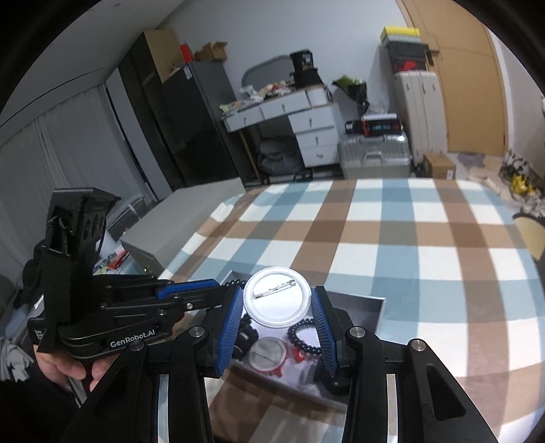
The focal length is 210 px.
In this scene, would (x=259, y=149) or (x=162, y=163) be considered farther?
(x=162, y=163)

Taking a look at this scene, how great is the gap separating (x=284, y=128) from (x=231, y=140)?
545mm

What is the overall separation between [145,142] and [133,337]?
308.0 centimetres

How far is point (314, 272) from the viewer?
0.299 meters

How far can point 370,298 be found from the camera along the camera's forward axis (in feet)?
0.543

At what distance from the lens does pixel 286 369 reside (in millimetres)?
193

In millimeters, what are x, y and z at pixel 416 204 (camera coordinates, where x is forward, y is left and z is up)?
(336, -263, 61)

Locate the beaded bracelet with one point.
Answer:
[300, 337]

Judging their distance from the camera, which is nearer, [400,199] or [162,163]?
[400,199]

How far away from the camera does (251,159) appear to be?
2003mm

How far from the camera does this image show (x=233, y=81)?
1768mm

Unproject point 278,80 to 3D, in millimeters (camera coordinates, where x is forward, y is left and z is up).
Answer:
(1572, -5, 1467)

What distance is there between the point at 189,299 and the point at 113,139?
358.3cm

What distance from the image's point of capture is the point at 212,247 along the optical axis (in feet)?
1.460

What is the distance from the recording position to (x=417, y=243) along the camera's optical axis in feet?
0.878

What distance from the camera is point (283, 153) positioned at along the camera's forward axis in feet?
6.038

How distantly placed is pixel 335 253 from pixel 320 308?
230 mm

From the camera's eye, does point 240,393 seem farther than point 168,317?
Yes

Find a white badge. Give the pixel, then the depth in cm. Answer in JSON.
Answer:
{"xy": [273, 283], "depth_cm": 13.5}
